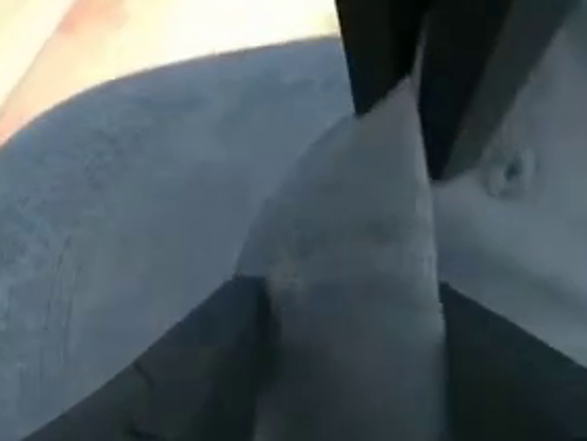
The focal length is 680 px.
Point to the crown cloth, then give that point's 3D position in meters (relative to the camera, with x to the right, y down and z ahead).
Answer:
[349, 210], at (0.008, -0.001, 0.092)

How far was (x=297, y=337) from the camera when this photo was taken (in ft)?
0.308

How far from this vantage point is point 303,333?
9.4cm

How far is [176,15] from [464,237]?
0.774 feet

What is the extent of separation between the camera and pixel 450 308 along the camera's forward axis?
0.094m

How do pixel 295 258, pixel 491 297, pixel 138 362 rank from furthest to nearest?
pixel 491 297 → pixel 295 258 → pixel 138 362

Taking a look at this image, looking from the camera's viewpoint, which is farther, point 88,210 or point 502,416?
point 88,210

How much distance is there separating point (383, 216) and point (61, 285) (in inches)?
2.42

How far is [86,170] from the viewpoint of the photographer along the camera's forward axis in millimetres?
126

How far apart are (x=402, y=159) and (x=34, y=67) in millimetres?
228

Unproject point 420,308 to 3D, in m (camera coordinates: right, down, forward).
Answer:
(0.016, 0.011, 0.089)

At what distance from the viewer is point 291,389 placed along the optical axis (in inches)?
3.68

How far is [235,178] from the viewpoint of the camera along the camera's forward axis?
0.118 meters

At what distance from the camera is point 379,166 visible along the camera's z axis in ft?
0.307

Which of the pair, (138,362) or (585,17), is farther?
(585,17)

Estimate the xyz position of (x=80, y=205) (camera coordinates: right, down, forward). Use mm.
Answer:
(-39, -3, 124)

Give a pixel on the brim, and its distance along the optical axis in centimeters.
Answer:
[95, 210], 12.3 centimeters

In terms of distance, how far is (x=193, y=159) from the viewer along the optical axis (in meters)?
0.122
